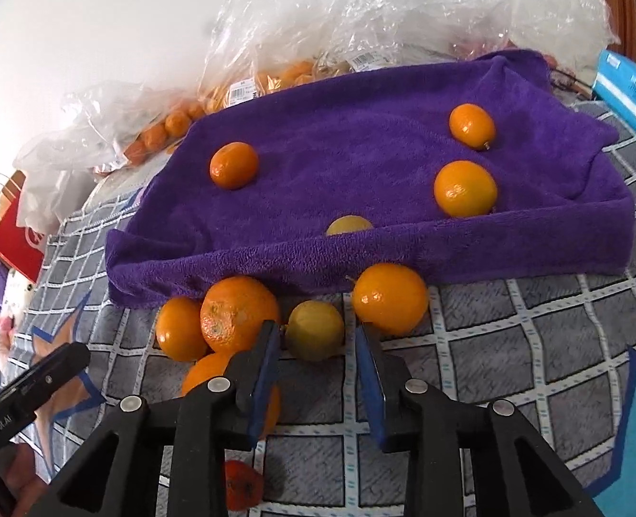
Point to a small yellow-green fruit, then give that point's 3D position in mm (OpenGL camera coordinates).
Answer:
(314,331), at (-1, -29, -116)

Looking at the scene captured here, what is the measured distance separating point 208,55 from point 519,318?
43.6cm

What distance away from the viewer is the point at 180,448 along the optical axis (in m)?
0.051

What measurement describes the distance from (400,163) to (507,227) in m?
0.100

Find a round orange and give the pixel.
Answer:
(391, 298)

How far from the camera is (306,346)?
0.117 metres

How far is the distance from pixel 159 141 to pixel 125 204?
0.399 feet

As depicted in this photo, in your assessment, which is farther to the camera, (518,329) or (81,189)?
(81,189)

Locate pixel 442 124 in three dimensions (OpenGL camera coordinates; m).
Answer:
(0.097, 0.104, -0.197)

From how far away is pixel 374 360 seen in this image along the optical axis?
8.8 cm

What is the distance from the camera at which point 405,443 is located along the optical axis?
6.2cm

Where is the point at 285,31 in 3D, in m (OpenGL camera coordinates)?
(-0.040, 0.279, -0.282)

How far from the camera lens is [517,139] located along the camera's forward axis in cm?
17.2

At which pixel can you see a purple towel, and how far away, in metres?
(360,155), 0.206 metres

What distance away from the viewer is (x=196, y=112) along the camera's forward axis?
36.6 centimetres

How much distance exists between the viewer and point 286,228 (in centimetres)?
18.2

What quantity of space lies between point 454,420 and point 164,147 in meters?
0.444

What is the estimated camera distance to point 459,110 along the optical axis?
0.558 feet

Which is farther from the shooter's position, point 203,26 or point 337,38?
point 203,26

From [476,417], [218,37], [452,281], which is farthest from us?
[218,37]
